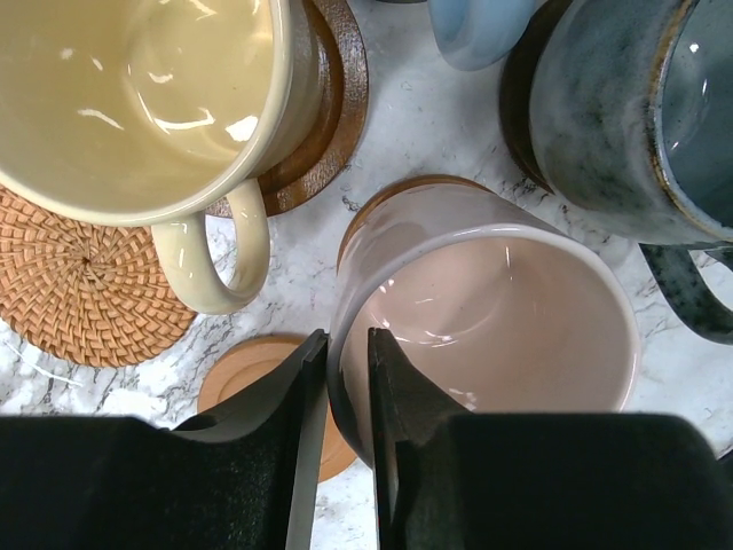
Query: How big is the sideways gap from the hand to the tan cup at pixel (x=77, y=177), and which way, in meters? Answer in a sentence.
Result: To be in line with the tan cup at pixel (x=77, y=177), the fingertips should slide 0.067 metres to the left.
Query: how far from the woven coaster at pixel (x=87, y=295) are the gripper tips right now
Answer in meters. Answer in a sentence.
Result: The Euclidean distance from the gripper fingertips to the woven coaster at pixel (x=87, y=295) is 0.143 metres.
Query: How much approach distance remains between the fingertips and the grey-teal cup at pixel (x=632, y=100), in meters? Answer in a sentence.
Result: Only counting the approach direction, the grey-teal cup at pixel (x=632, y=100) is forward of the fingertip plane by 0.021 metres.
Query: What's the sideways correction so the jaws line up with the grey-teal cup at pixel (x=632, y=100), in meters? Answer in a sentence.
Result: The lateral move that lines the hand up with the grey-teal cup at pixel (x=632, y=100) is 0.071 metres to the right.
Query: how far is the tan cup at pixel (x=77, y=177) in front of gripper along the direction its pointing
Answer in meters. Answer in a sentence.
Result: The gripper's remaining advance to be level with the tan cup at pixel (x=77, y=177) is 0.011 metres.
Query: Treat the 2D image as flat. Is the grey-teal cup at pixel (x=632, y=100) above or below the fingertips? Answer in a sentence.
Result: The grey-teal cup at pixel (x=632, y=100) appears above the fingertips in the 2D image.
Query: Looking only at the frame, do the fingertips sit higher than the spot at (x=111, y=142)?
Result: No.
